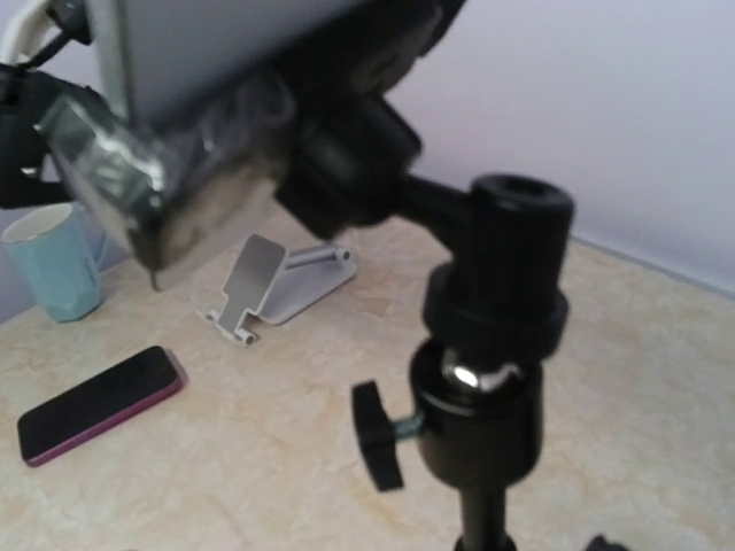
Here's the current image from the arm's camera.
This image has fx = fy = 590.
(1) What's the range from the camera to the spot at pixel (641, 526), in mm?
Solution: 297
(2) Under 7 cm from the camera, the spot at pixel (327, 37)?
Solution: no
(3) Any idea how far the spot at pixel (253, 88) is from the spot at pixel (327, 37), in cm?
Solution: 2
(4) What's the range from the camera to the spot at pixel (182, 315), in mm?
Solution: 571
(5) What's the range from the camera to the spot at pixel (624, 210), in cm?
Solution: 54
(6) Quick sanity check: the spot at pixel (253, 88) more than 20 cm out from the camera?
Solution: no
